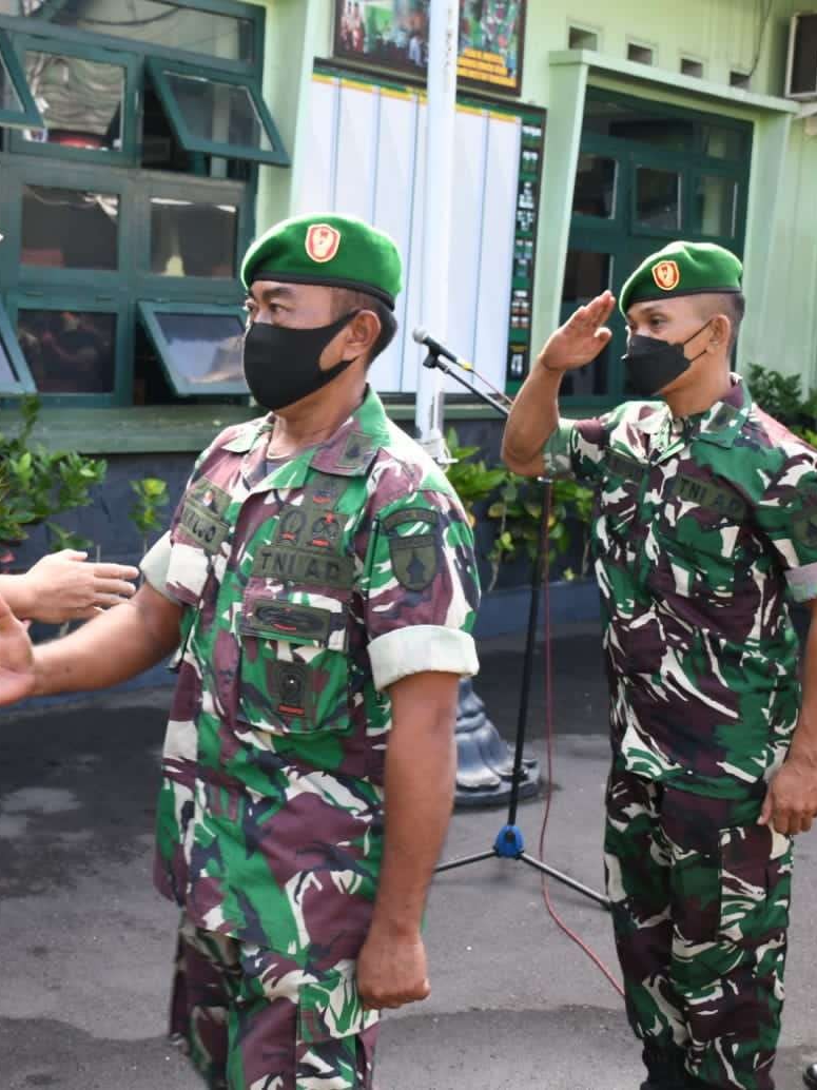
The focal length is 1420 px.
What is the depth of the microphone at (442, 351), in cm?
446.1
